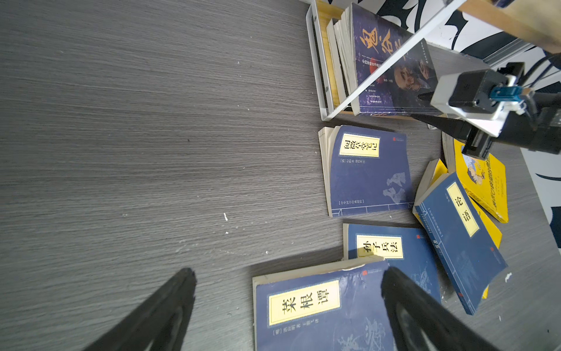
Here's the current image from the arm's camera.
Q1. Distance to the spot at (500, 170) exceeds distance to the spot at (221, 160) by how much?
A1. 9 inches

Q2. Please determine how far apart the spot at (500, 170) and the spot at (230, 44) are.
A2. 26 inches

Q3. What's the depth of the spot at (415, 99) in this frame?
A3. 13 inches

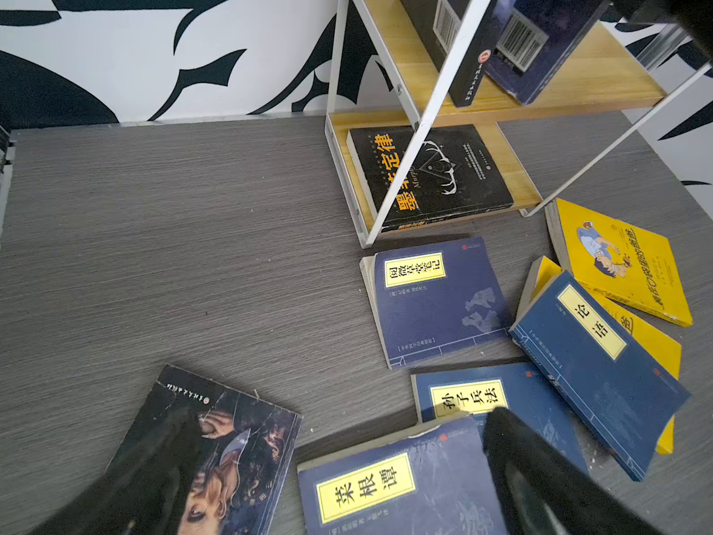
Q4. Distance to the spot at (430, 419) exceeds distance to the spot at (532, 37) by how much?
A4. 4 inches

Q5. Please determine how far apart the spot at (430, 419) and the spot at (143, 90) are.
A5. 22 inches

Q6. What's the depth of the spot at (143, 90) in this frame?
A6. 16 inches

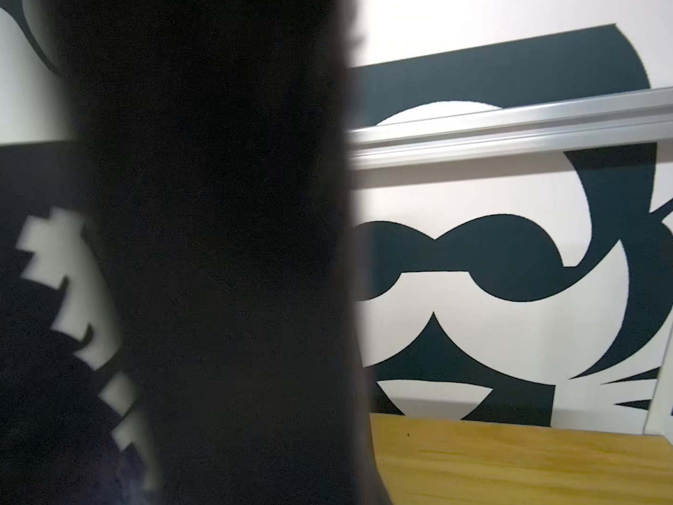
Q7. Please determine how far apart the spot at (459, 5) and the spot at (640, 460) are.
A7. 12 inches

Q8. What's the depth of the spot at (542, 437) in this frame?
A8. 9 inches

